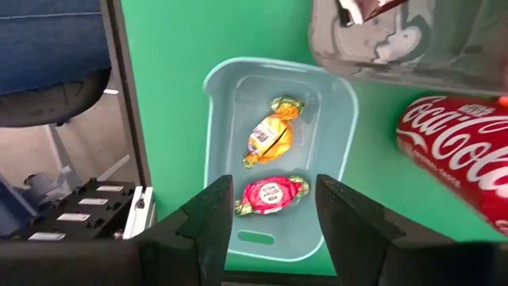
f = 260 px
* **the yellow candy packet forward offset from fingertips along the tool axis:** 0.114 m
